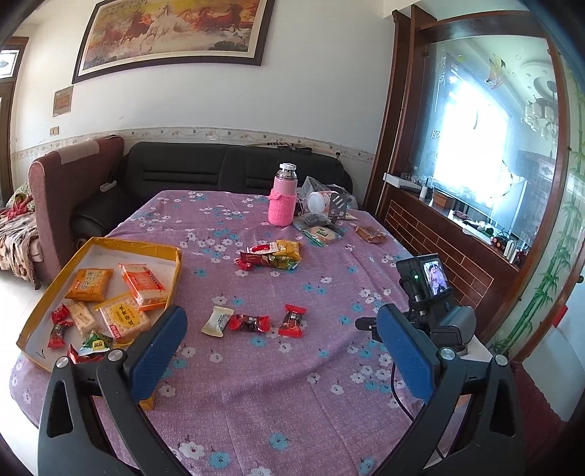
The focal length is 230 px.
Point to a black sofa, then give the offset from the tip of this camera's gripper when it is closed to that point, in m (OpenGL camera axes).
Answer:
(205,168), offset (-0.562, 0.561, -1.416)

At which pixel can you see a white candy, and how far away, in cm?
[218, 320], 31.7 cm

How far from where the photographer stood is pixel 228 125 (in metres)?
1.644

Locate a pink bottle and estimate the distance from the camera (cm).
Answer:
(282,201), 64.7 cm

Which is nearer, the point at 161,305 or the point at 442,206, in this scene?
the point at 161,305

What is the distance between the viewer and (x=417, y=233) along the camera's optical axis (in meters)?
1.172

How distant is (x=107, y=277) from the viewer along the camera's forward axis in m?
0.324

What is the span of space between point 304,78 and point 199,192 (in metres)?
1.442

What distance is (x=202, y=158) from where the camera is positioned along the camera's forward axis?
1538 mm

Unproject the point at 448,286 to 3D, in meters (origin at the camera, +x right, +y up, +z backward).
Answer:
(0.207, -0.057, -0.220)

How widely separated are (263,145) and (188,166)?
0.633m

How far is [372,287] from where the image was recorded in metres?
0.476

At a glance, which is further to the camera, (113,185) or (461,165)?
(113,185)

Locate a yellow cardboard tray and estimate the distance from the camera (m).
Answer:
[172,253], 0.421 m

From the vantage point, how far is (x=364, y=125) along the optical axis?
179.7 centimetres

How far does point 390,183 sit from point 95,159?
212.6cm

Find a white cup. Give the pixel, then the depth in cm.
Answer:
(317, 201), 78.7 cm

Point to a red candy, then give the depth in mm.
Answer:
[249, 323], 331 mm

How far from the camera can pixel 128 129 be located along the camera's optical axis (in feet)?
4.798

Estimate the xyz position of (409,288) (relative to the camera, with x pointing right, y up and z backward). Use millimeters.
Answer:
(138, -52, -212)

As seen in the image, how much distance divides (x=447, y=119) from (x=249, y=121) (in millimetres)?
1548

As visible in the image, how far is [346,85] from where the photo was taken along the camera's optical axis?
159.4 centimetres

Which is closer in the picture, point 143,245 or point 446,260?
point 143,245
